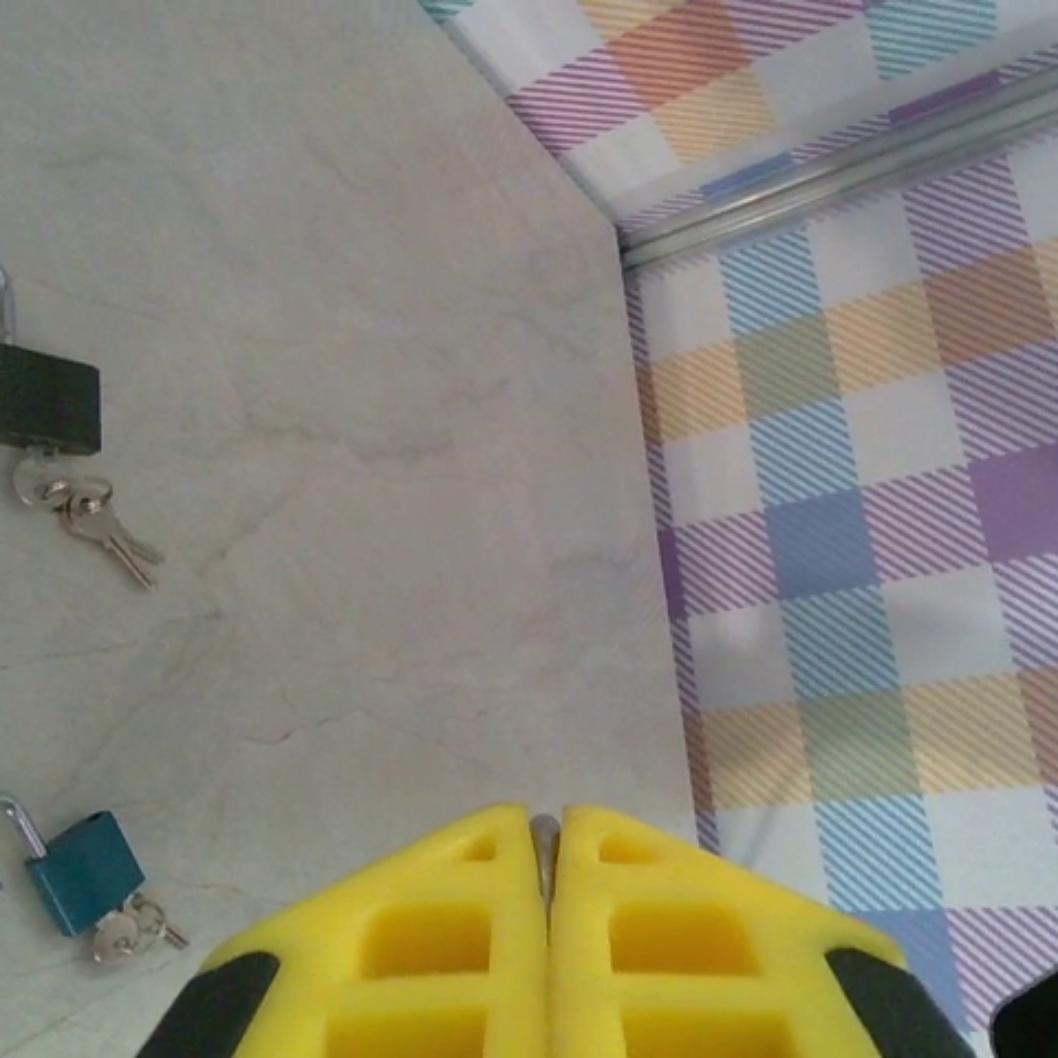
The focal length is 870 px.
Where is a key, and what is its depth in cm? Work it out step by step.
Position in the image: (91, 516)
Opposite edges: (72, 498), (159, 562)
Apparent size = sqrt((159 - 72)^2 + (562 - 498)^2) = 108 px
Actual size ≈ 3.6 cm
Distance = focal length * actual size / apparent size = 870 * 3.6 / 108 = 29.0 cm
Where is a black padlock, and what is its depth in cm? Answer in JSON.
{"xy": [40, 397], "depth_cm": 25.8}
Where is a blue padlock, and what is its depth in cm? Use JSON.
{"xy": [84, 871], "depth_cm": 24.1}
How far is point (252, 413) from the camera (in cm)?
35.1
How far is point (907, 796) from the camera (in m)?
0.704
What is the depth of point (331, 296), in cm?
41.5
